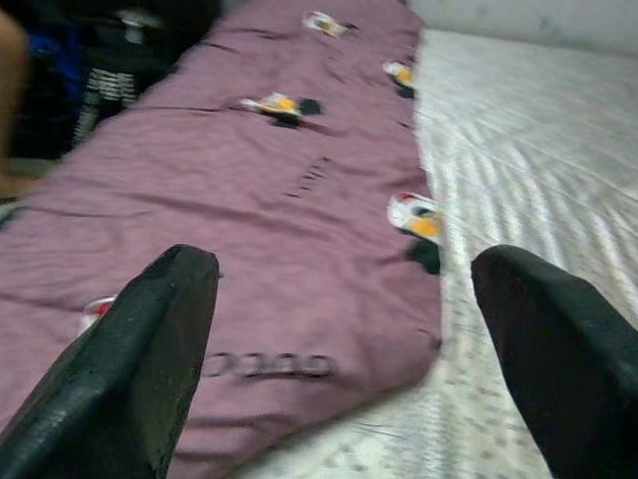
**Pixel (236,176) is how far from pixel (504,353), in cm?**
Approximately 49.1 centimeters.

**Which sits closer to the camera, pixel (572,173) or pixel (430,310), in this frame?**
Pixel (430,310).

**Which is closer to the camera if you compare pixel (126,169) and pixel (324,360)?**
Pixel (324,360).

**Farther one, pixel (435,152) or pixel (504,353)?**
Pixel (435,152).

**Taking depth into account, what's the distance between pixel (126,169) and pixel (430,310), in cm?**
Approximately 41.7 centimeters.

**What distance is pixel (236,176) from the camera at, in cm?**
Approximately 54.6 centimeters.

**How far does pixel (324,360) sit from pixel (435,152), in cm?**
Approximately 48.2 centimeters.

